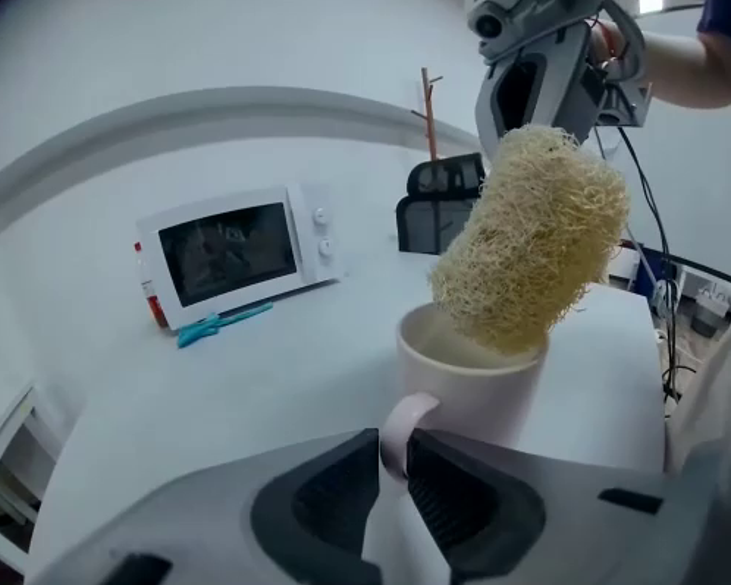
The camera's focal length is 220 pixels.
[request] Where in the image can you see the cup handle?
[reply] [401, 425]
[request] Which is farther out, the spot at pixel [313, 327] or the spot at pixel [298, 207]?
[reply] spot at pixel [298, 207]
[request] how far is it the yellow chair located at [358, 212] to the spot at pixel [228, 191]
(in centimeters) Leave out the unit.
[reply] not in the image
